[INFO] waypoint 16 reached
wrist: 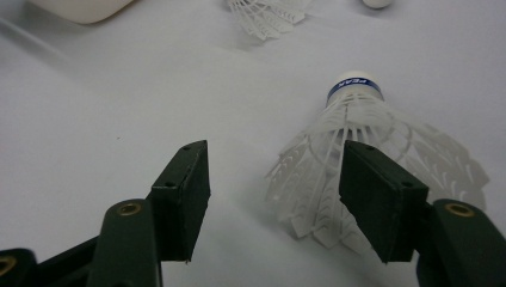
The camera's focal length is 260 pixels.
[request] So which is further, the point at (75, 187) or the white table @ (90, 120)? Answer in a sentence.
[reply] Of the point at (75, 187) and the white table @ (90, 120), the one with the larger depth is the white table @ (90, 120).
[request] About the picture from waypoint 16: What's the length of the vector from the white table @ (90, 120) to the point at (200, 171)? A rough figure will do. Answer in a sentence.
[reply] Taking depth into account, the white table @ (90, 120) and the point at (200, 171) are 12 cm apart.
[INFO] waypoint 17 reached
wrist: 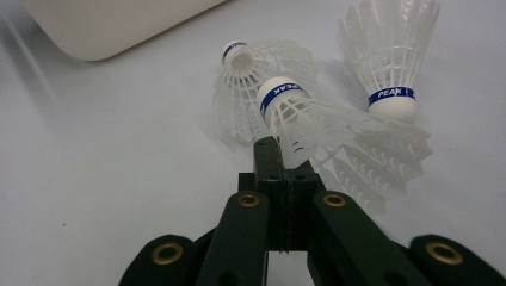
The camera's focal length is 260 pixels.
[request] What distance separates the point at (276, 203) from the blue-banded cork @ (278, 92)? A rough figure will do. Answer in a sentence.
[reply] The real-world distance between the point at (276, 203) and the blue-banded cork @ (278, 92) is approximately 6 cm.
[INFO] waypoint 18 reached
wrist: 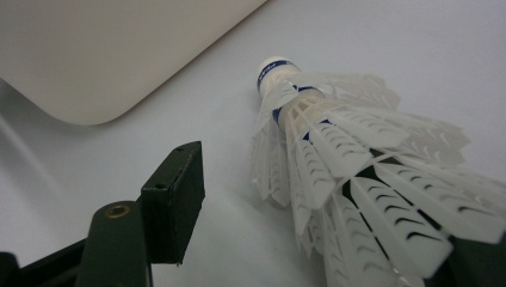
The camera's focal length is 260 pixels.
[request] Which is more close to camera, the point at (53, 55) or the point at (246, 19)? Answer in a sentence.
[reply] The nearer to the camera, of the point at (53, 55) and the point at (246, 19), is the point at (53, 55).
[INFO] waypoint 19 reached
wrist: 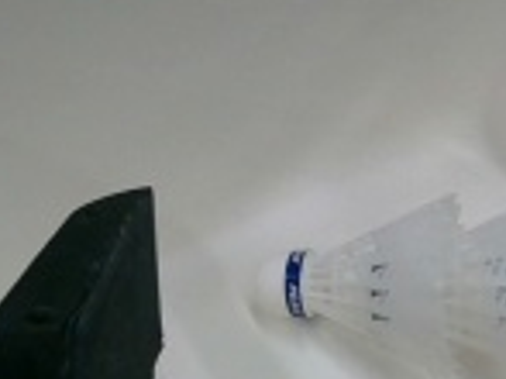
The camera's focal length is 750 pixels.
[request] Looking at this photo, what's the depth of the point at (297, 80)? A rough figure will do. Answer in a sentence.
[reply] The point at (297, 80) sits 29 cm from the camera.
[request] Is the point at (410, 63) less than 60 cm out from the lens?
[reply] yes
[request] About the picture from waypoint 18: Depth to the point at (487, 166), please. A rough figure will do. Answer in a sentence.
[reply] Relative to the camera, the point at (487, 166) sits at a depth of 12 cm.
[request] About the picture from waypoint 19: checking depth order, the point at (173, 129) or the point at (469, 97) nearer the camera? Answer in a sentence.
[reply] Measured from the camera, the closer of the point at (173, 129) and the point at (469, 97) is the point at (173, 129).
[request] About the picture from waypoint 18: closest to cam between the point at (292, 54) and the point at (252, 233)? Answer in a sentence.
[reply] Of the point at (292, 54) and the point at (252, 233), the shallower in depth is the point at (252, 233).
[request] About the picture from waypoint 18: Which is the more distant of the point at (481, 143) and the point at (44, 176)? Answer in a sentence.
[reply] As for the point at (481, 143) and the point at (44, 176), the farther away is the point at (44, 176).
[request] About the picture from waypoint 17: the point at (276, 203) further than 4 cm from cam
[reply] yes
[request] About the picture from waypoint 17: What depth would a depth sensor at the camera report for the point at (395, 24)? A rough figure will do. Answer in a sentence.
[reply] Along the camera's viewing axis, the point at (395, 24) is 15 cm out.
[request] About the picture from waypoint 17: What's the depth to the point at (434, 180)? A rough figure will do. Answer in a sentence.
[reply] The point at (434, 180) sits 14 cm from the camera.
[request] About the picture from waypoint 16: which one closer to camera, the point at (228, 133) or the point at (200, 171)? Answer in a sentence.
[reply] Of the point at (228, 133) and the point at (200, 171), the shallower in depth is the point at (200, 171).
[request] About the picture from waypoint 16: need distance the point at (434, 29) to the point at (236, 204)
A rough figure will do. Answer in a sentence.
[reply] The point at (236, 204) lies at a distance from the point at (434, 29) of about 17 cm.
